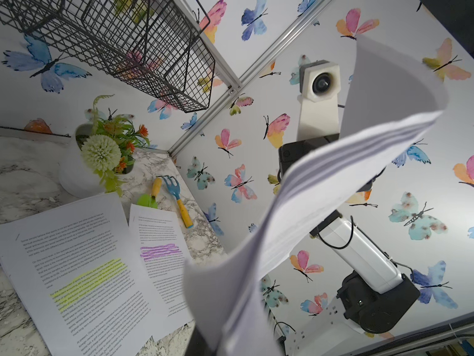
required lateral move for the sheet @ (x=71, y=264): Left
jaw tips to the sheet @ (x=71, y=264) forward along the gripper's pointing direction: 22.5 cm
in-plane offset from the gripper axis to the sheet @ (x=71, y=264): 27.1 cm to the left, 19.9 cm down
